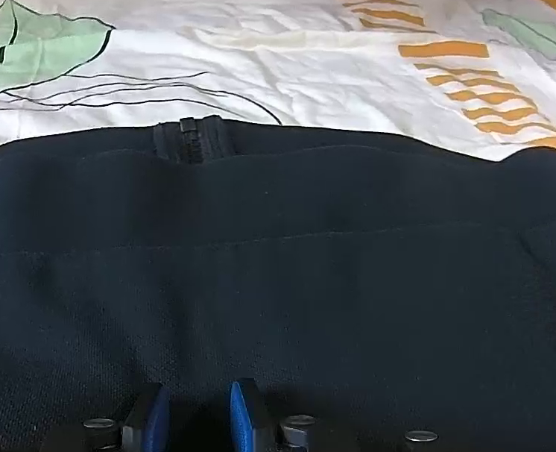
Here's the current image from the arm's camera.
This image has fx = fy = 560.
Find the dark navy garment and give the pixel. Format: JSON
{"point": [132, 282]}
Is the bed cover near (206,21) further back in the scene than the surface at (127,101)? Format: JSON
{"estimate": true}
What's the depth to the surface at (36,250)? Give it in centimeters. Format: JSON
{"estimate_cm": 18.3}
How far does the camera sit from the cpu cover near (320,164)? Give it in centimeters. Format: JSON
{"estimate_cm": null}
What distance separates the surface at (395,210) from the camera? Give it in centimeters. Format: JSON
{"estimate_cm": 22.0}
